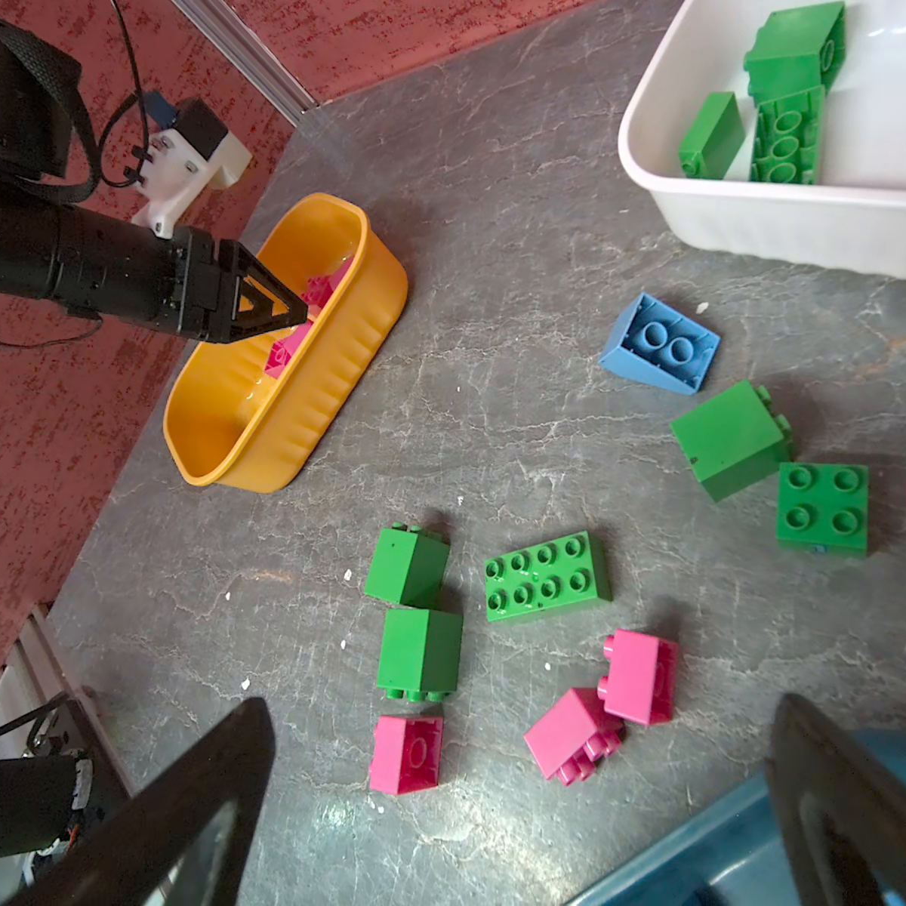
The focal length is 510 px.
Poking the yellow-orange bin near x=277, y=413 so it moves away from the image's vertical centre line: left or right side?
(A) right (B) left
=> (A) right
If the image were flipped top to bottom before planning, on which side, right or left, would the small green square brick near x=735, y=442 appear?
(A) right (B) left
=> (A) right
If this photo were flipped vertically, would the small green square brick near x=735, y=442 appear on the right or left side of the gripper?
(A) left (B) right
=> (B) right
